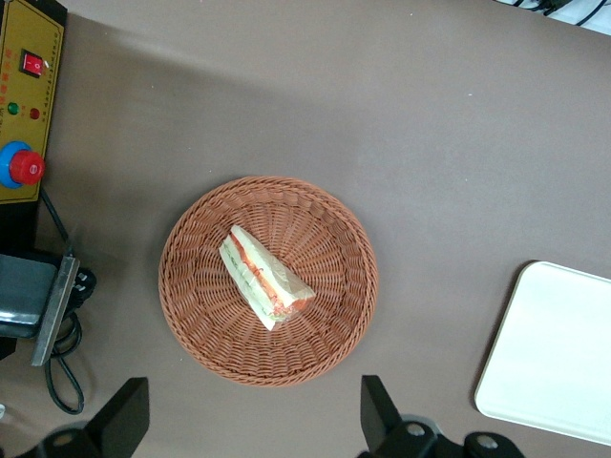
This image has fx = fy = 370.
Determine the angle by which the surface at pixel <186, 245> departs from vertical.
30 deg
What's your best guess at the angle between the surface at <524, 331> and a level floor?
0 deg
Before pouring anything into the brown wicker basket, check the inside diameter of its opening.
10.7 inches
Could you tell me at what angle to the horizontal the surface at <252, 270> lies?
40 deg
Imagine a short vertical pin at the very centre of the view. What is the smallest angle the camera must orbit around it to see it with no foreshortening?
82 deg
